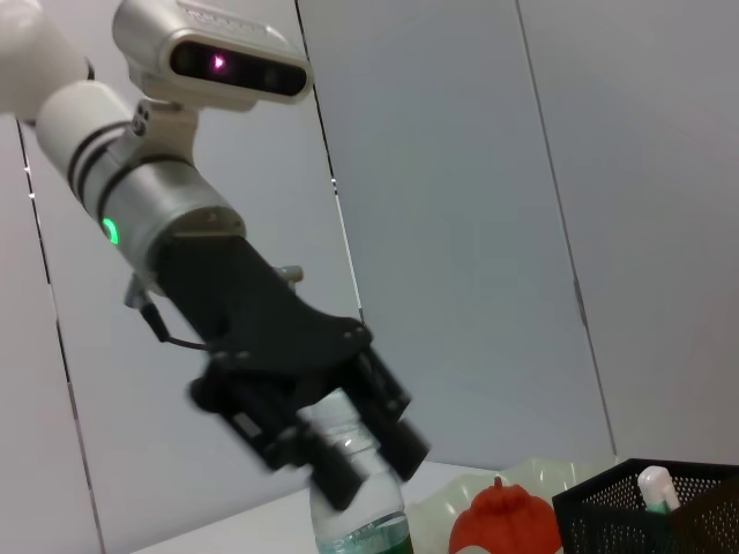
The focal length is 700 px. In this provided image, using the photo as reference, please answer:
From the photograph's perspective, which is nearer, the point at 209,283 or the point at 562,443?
the point at 209,283

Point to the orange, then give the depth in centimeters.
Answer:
[504, 519], 51.6 centimeters

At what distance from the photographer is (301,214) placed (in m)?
1.013

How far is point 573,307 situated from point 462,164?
0.706 feet

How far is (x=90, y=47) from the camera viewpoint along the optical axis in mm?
898

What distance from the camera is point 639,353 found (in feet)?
2.146

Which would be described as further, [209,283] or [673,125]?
[673,125]

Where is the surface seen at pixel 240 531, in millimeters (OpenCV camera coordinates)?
(-159, 295, 821)

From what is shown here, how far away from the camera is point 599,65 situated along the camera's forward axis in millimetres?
640

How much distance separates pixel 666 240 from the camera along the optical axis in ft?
2.009

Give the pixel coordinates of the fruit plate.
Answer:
(525, 477)

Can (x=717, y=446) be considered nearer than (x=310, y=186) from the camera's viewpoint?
Yes

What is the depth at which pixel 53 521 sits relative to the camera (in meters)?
0.822

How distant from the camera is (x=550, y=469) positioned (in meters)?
0.623

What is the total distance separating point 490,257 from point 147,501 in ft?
1.693

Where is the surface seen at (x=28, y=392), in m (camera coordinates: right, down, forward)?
(-0.405, 0.133, 0.821)

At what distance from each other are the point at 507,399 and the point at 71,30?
2.315ft

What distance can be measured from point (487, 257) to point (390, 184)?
0.648 ft

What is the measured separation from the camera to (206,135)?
958mm
